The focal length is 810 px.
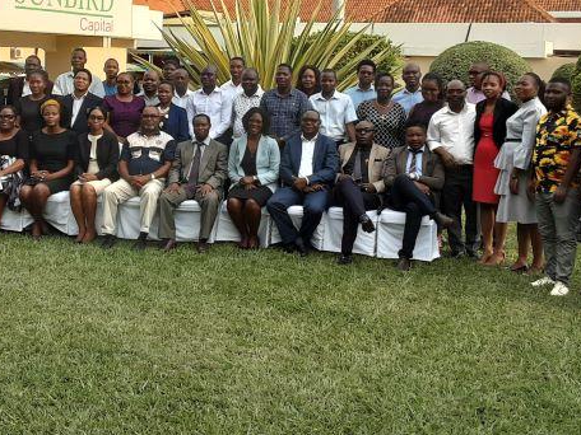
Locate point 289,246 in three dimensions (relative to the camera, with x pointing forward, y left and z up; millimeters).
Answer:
(7835, 12, -266)

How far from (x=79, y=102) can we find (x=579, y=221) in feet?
16.4

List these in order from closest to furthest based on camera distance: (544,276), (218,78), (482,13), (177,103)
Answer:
(544,276)
(177,103)
(218,78)
(482,13)

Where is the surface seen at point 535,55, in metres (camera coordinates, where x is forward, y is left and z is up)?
(25.14, -7.54, 5.03)

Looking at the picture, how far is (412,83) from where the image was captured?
8.60m

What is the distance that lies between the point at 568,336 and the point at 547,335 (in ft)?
0.48

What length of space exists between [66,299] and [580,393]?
3561 millimetres

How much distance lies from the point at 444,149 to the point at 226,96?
2.70 m

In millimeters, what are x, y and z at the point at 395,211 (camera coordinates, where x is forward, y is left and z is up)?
(7634, -969, 64)

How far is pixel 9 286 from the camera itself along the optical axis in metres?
6.32

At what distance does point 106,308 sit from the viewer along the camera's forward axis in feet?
19.4

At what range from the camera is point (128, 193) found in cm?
785

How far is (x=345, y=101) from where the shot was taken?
27.5 feet

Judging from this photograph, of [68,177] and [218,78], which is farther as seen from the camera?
[218,78]

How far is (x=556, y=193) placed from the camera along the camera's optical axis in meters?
6.79

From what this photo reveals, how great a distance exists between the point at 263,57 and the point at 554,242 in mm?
6146

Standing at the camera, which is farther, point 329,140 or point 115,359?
point 329,140

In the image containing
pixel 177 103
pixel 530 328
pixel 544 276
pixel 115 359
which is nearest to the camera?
pixel 115 359

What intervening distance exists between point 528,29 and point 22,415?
76.8 feet

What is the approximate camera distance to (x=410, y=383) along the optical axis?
489 cm

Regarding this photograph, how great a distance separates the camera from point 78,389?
15.0ft

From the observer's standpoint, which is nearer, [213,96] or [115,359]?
[115,359]

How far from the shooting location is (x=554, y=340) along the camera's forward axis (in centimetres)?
574
